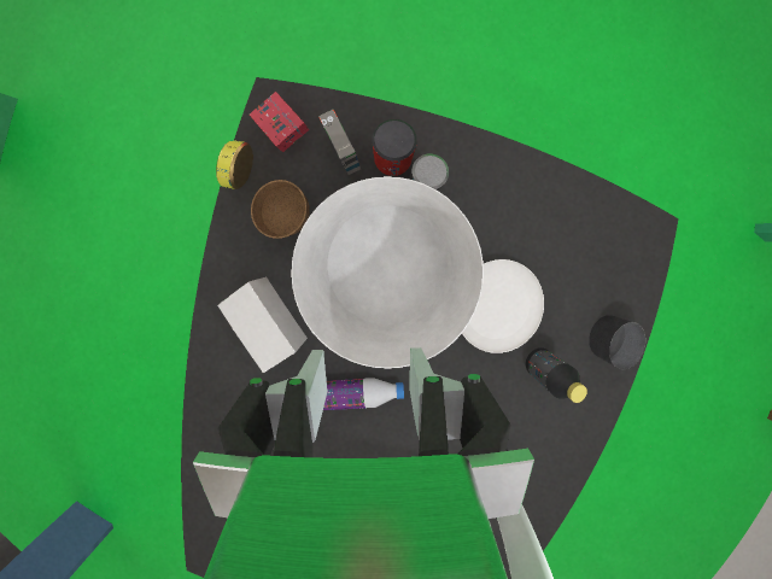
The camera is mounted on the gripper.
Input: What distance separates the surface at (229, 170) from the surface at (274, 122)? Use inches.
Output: 4.6 in
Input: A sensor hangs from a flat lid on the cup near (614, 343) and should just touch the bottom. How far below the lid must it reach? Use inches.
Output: 2.8 in
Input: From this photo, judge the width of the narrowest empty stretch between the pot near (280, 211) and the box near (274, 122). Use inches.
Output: 2.4 in
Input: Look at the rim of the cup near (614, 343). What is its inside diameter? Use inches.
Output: 3.6 in
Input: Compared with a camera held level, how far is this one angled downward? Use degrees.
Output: 83 deg
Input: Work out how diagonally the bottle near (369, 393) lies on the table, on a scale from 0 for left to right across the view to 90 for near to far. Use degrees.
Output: 5 deg
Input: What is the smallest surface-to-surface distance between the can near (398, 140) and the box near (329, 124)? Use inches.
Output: 1.1 in
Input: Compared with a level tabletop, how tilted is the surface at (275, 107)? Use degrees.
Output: 0 deg
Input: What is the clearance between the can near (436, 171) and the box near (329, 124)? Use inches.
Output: 3.4 in
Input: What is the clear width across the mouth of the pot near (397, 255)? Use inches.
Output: 9.2 in
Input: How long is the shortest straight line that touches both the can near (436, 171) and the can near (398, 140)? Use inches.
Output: 0.5 in
